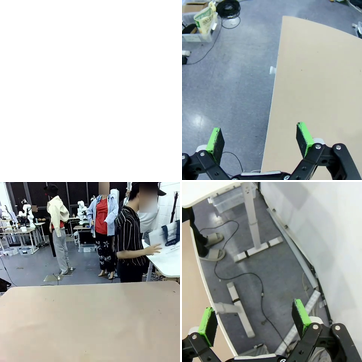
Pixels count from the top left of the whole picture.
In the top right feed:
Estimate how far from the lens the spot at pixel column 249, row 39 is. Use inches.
58.5 in.

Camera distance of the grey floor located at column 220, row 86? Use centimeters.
129.9 cm.

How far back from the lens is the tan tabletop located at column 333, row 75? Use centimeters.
41.8 cm.

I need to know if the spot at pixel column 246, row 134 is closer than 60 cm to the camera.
No.

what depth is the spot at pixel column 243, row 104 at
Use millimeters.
1265 mm.

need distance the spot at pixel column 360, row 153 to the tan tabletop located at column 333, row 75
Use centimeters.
28.5 cm.

